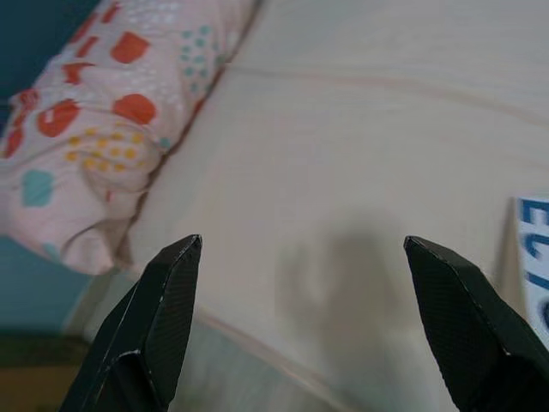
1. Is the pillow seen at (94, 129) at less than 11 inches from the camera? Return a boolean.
False
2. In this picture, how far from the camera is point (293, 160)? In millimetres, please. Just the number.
430
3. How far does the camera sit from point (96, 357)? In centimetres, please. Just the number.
6.5
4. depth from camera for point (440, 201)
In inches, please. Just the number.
12.8
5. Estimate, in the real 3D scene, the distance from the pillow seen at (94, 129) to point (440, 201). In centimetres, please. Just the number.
43.7
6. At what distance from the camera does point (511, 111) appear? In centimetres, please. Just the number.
33.9
